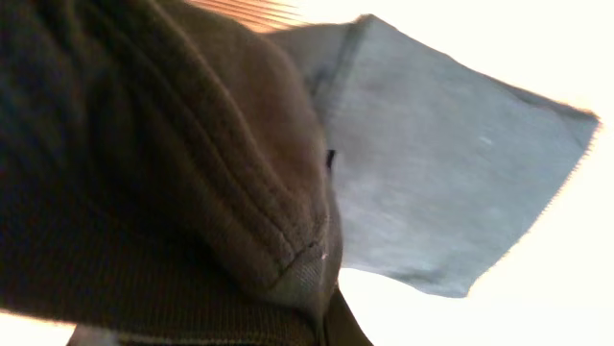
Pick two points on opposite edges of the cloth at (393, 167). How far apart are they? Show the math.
Actual size ≈ 15.3 cm
Edge pixels: (349, 266), (444, 55)
Size in the image = sqrt((444 - 349)^2 + (266 - 55)^2) = 231 px
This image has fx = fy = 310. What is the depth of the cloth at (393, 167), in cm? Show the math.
Distance = focal length * actual size / size in the image = 310 * 15.3 / 231 = 20.5 cm
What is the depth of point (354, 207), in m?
0.203
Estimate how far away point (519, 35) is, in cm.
18.2
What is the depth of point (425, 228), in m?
0.217
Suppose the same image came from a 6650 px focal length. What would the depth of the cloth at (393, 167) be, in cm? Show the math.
Distance = focal length * actual size / size in the image = 6650 * 15.3 / 231 = 440.5 cm
